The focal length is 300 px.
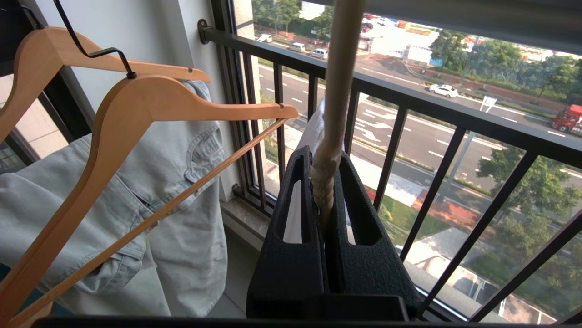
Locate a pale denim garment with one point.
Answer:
(182,204)

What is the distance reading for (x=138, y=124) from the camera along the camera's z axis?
305mm

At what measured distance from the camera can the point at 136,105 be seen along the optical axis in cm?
29.1

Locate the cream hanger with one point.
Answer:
(338, 82)

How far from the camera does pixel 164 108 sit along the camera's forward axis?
1.063ft

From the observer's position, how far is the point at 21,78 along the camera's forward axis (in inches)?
13.47

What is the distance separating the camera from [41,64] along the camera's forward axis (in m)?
0.35

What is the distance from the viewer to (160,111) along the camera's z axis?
1.058ft
